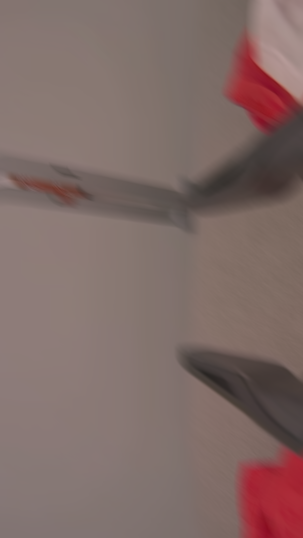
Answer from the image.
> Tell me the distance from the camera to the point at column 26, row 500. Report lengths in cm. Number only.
59.9
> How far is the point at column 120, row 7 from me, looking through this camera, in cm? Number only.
73.2
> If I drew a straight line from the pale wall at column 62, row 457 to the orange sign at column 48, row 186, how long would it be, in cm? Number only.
51.4
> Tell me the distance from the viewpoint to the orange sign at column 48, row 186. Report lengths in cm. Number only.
66.6
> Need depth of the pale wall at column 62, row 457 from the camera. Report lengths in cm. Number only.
63.1
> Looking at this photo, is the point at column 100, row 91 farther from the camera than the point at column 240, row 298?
yes
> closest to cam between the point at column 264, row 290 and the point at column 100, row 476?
point at column 264, row 290
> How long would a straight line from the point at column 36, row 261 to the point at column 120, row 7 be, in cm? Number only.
55.3
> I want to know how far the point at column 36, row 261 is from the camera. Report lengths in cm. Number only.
64.7
